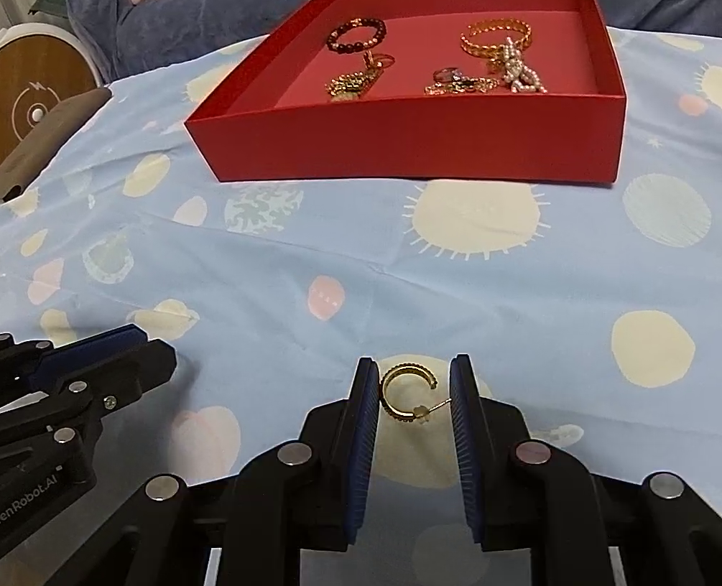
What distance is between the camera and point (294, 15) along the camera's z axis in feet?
1.032

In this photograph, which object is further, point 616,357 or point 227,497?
point 616,357

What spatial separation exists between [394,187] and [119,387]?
161 mm

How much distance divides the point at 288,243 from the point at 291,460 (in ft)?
0.497

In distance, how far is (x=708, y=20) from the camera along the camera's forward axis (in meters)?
0.461

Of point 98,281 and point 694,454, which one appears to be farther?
point 98,281

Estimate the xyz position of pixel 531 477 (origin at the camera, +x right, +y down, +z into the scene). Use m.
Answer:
(0.030, 0.034, 0.072)

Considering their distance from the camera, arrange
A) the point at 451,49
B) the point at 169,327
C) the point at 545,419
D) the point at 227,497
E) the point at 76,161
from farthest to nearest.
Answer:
1. the point at 76,161
2. the point at 451,49
3. the point at 169,327
4. the point at 545,419
5. the point at 227,497

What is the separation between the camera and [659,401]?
12.7 cm

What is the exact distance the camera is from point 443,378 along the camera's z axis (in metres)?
0.159

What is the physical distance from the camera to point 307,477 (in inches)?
3.05

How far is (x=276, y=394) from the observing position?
17.4cm

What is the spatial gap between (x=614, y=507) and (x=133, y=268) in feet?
0.860

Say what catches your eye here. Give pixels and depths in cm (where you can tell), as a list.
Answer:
- round wooden disc (31,112)
- matching gold hoop earring (401,396)
- red box (412,141): 20.1 cm

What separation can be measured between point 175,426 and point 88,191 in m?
0.260

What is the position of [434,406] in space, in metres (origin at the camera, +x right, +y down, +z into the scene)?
(0.026, 0.040, 0.152)

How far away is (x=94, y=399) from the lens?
4.95 inches

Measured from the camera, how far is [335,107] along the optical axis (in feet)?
0.646
